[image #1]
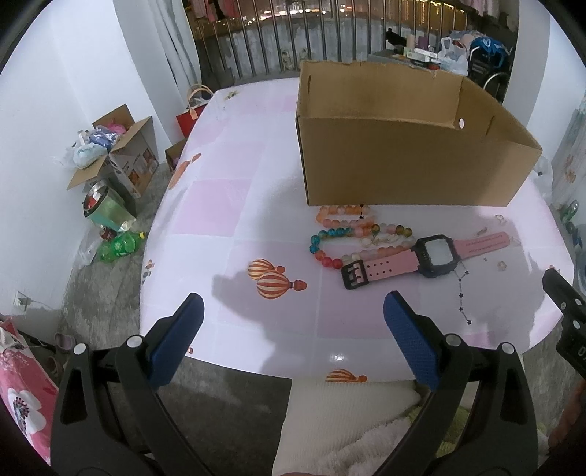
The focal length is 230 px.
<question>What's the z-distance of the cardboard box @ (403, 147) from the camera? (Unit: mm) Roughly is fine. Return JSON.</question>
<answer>{"value_mm": 170}</answer>
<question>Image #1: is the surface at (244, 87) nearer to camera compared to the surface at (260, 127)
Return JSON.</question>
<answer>{"value": false}</answer>
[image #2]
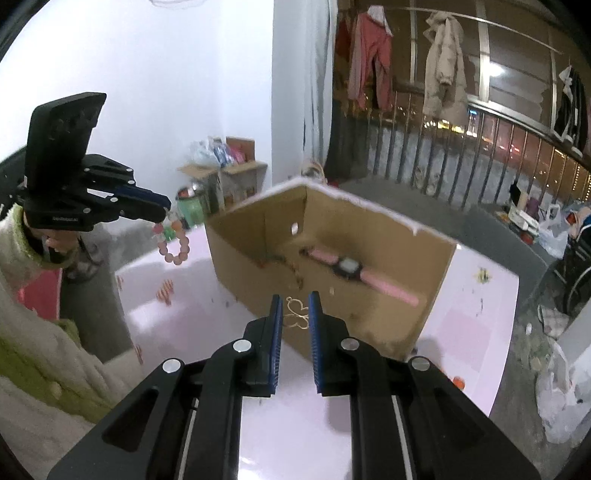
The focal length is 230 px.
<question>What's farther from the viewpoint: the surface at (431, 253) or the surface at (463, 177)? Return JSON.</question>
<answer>{"value": "surface at (463, 177)"}</answer>
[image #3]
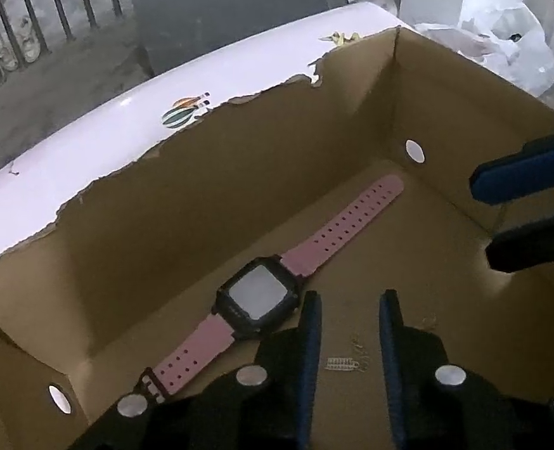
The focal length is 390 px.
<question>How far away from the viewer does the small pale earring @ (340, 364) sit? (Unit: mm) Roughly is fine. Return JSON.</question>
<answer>{"value_mm": 209}</answer>
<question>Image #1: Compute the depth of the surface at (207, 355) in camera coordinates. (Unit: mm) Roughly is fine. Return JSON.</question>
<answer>{"value_mm": 184}</answer>
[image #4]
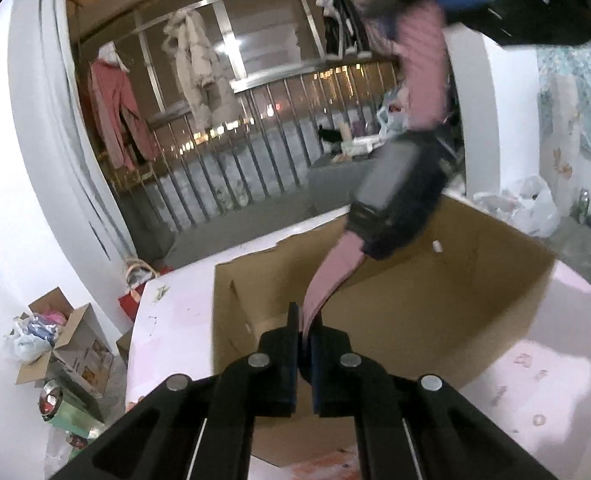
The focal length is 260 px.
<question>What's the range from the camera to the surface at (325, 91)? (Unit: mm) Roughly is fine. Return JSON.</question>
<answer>{"value_mm": 1988}</answer>
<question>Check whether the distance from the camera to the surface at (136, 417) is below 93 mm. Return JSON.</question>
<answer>{"value": true}</answer>
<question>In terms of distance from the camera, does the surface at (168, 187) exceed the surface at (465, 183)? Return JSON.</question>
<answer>{"value": true}</answer>
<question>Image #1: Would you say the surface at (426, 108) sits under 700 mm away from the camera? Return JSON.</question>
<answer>{"value": true}</answer>
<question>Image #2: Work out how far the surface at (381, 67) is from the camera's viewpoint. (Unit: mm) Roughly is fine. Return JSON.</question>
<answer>{"value_mm": 1516}</answer>
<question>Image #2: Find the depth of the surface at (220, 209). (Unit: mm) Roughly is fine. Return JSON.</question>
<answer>{"value_mm": 1514}</answer>
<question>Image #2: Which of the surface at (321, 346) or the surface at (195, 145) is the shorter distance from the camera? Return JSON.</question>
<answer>{"value": "surface at (321, 346)"}</answer>
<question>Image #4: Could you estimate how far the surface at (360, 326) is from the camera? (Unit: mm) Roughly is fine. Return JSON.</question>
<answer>{"value_mm": 305}</answer>
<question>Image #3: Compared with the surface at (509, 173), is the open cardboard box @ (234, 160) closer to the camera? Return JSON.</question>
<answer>{"value": false}</answer>
